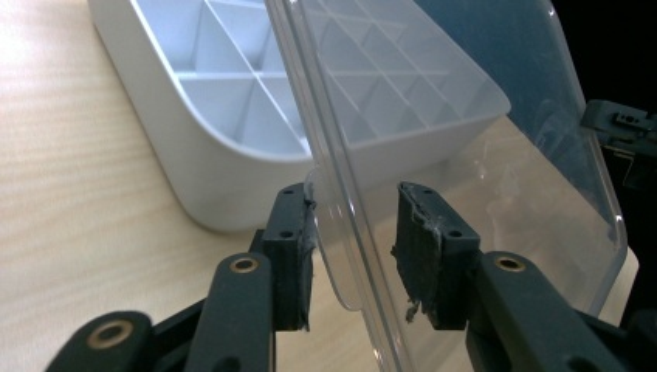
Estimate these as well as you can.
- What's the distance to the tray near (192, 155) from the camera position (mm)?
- 156 mm.
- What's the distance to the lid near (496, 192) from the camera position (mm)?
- 193 mm.
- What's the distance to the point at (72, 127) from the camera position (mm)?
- 192 mm.
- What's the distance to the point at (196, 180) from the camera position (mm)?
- 165 mm.
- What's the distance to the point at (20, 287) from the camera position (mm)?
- 140 mm.
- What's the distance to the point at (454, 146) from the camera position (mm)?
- 188 mm.
